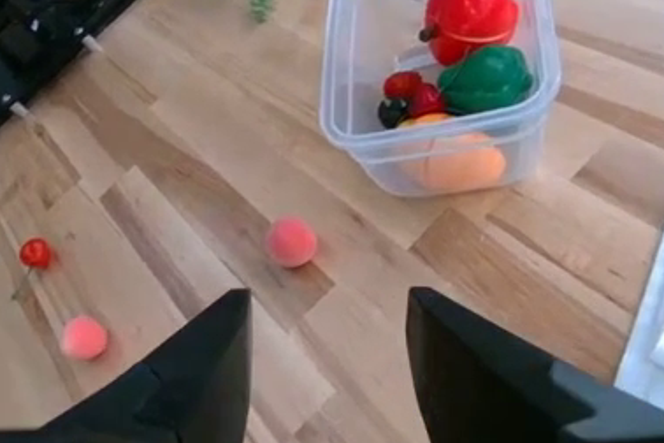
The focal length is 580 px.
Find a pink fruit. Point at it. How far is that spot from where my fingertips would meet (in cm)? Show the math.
Where the fingertips would meet: pixel (339, 311), depth: about 10.9 cm
Pink fruit: pixel (292, 243), depth: about 36.3 cm
Ahead = object depth - fingertip depth = 36.3 - 10.9 = 25.4 cm
Right of the fingertips: about -0.5 cm
Down from the fingertips: about 0.0 cm
Distance = sqrt(ahead^2 + right^2 + down^2) = sqrt(25.4^2 + (-0.5)^2 + 0.0^2) = 25.4 cm
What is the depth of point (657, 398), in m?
0.257
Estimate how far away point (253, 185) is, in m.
0.431
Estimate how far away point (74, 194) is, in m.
0.518
